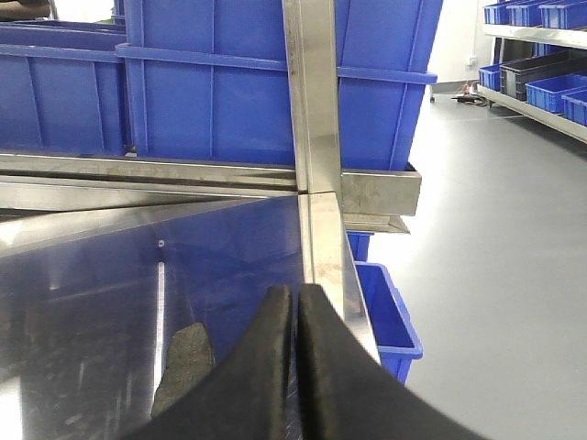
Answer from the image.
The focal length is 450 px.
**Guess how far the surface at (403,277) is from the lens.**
198.3 centimetres

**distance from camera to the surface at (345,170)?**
72.7 centimetres

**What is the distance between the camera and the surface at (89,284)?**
46.6 centimetres

